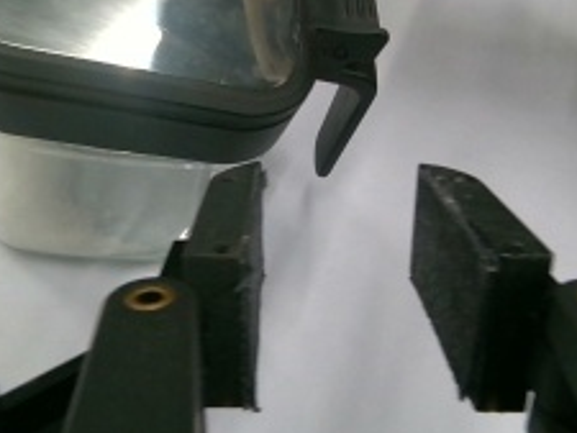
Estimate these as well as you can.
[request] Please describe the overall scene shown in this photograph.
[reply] Two dark gripper jaws extend into the view from the lower part of the image, held apart above a pale, plain surface. At the upper left is a clear container with a dark-rimmed lid, and a dark latch on the lid hangs open at its side.
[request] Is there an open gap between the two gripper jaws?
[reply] Yes, there is.
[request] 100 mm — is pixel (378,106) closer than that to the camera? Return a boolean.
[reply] False
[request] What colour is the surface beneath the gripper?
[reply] The surface is white to pale grey.
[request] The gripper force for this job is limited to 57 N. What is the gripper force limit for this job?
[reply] The gripper force limit for this job is 57 N.
